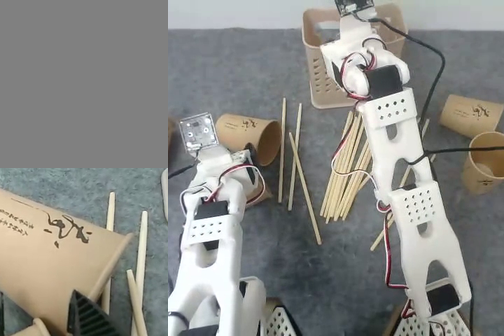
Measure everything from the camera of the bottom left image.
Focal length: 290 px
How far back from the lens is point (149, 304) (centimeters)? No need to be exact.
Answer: about 22 centimeters
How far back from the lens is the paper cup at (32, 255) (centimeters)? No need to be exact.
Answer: about 15 centimeters
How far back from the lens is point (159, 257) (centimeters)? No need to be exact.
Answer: about 23 centimeters
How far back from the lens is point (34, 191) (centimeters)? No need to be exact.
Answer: about 24 centimeters
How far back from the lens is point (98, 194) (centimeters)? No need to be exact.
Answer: about 25 centimeters
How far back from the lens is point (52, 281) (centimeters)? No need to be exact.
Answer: about 14 centimeters
